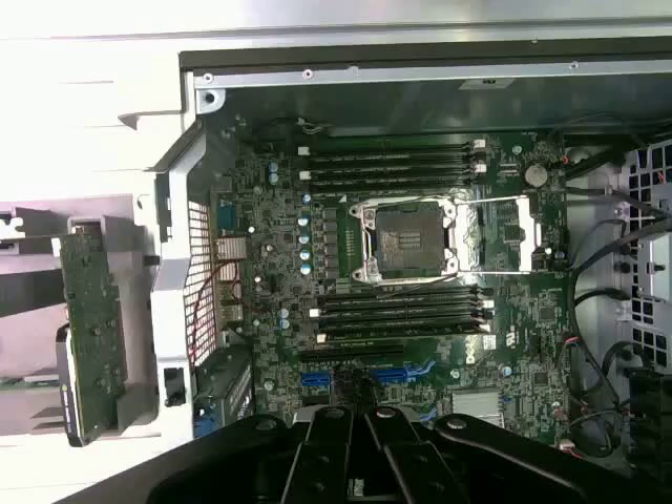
[INFO] range to the motherboard seen at <273, 272> (cm): 35.7
[INFO] range to the point at <376, 427> (cm): 10.2
[INFO] range to the card seen at <92, 327> (cm): 31.3
[INFO] range to the point at <125, 240> (cm): 35.9
[INFO] range to the point at <196, 102> (cm): 20.7
[INFO] range to the point at <215, 62> (cm): 20.3
[INFO] sensor-to-point at <341, 412> distance (cm): 11.2
[INFO] the point at <308, 162> camera depth (cm): 34.7
